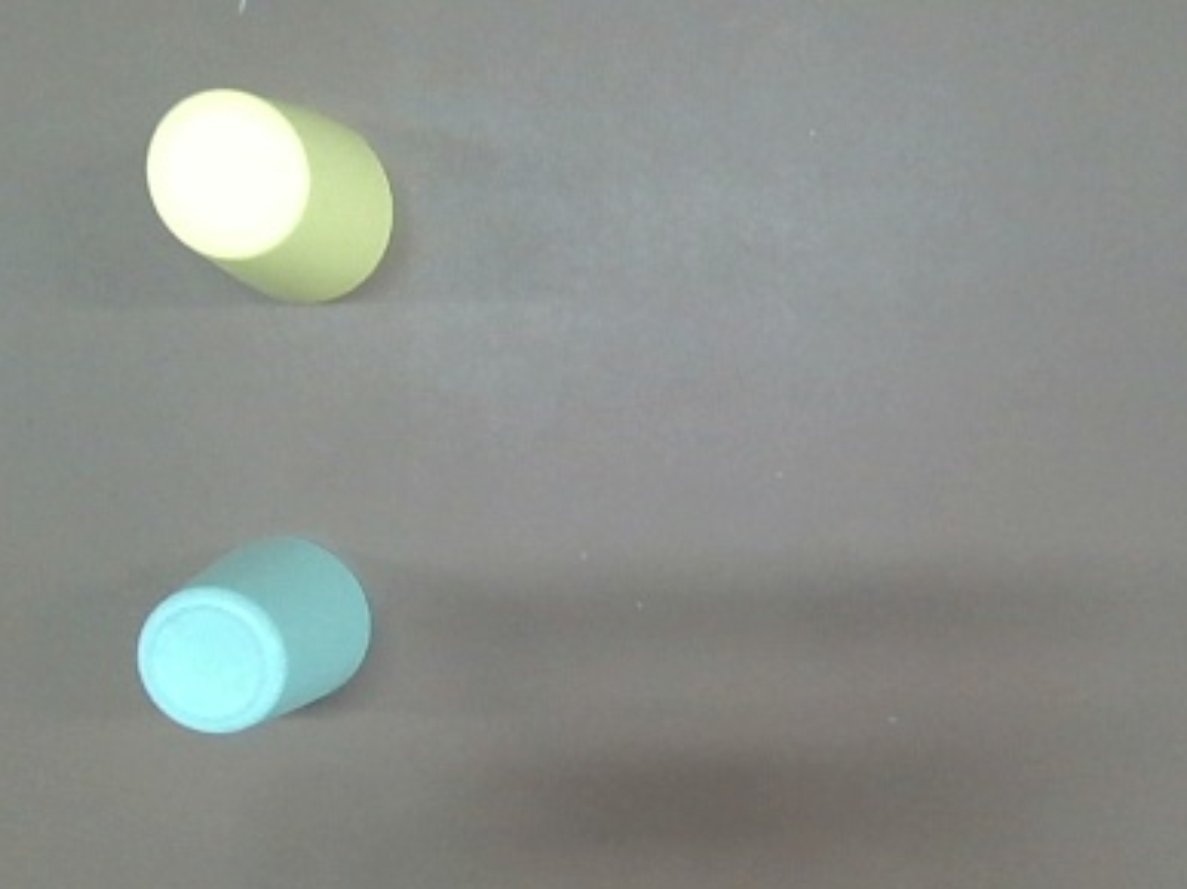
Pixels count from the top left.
How long do you think the mint cup near (265, 636) is (cm)? -> around 9.8 cm
Can you estimate how wide the mint cup near (265, 636) actually is (cm)? -> around 6.7 cm
At what distance from the camera does the mint cup near (265, 636) appear (cm)? -> around 43.7 cm
